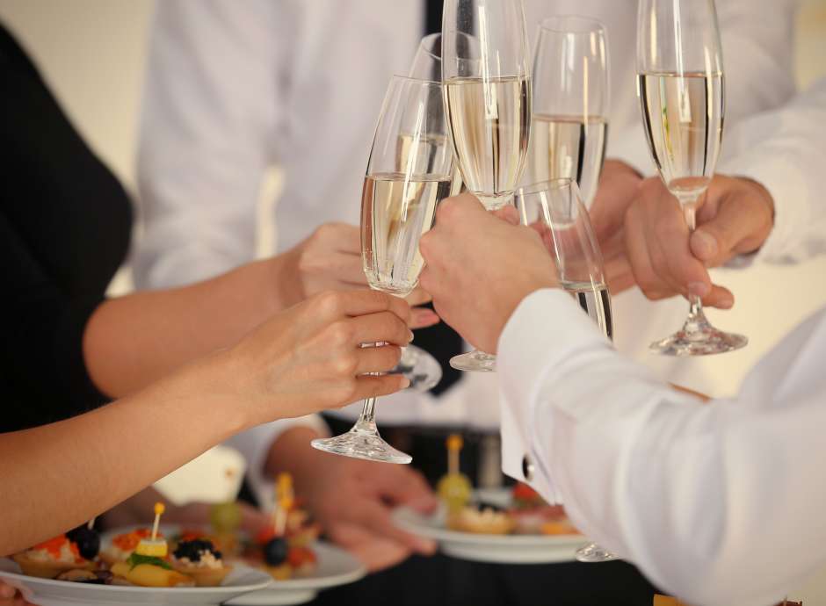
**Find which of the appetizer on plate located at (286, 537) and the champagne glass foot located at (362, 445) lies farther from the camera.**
the appetizer on plate

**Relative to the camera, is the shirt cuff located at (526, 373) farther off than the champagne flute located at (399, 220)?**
no

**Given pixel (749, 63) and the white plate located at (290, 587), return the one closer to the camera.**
the white plate located at (290, 587)

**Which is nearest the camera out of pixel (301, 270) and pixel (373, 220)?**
pixel (373, 220)

